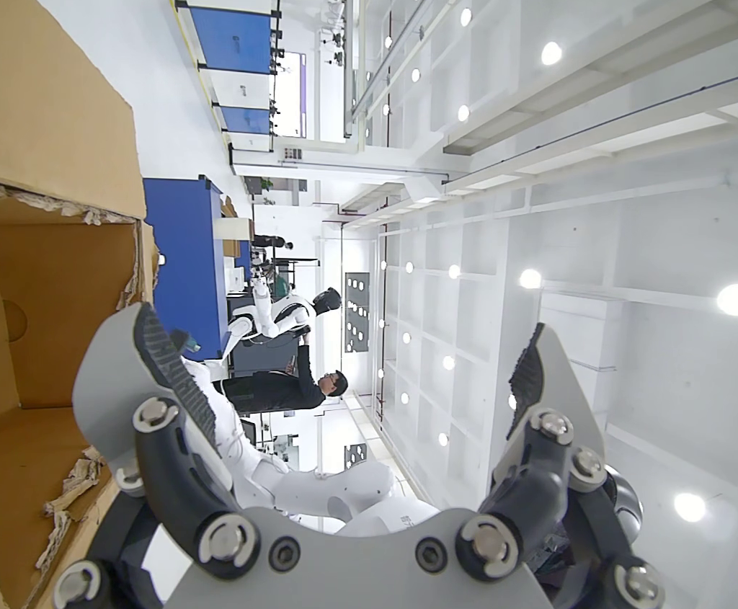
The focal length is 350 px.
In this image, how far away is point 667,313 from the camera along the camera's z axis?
5.118m

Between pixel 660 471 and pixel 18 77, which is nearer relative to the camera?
pixel 18 77

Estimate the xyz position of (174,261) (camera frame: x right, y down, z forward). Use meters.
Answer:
(-0.651, -0.143, 1.132)

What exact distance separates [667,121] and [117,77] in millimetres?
5726

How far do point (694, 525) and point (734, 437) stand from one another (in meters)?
1.387

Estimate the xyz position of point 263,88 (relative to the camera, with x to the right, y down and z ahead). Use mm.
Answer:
(-1479, -3034, 4792)

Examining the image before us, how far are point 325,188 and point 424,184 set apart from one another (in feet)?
9.306

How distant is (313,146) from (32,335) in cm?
757.1

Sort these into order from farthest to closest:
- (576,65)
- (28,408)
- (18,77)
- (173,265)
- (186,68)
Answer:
(576,65), (186,68), (173,265), (28,408), (18,77)

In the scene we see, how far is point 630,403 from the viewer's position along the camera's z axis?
5670mm

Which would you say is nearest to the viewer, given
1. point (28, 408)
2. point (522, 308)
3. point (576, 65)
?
point (28, 408)

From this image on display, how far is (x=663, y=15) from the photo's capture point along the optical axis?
400.8 centimetres

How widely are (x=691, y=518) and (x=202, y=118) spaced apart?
8.748 metres

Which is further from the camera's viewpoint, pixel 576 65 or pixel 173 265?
pixel 576 65

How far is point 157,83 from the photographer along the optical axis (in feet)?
9.446

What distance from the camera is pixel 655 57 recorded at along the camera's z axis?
15.135 feet

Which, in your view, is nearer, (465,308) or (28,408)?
(28,408)

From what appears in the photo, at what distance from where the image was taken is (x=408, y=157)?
783.8cm

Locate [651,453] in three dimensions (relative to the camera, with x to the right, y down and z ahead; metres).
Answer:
(4.414, 2.316, 5.192)

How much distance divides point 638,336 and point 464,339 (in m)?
3.748

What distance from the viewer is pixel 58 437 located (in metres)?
0.330

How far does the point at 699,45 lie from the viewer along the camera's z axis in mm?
4253

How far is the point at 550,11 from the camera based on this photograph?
17.626 feet
